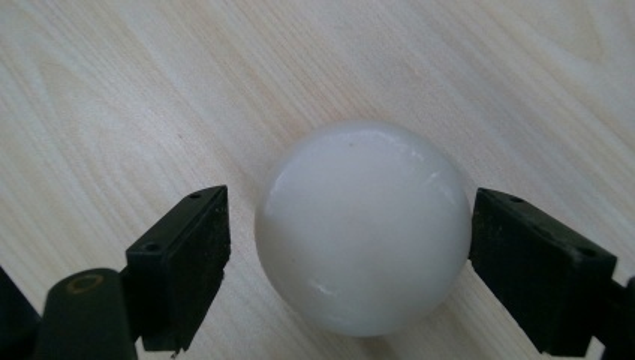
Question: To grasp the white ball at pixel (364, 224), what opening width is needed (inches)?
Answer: 2.5 inches.

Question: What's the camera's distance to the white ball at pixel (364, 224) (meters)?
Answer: 0.092 meters.

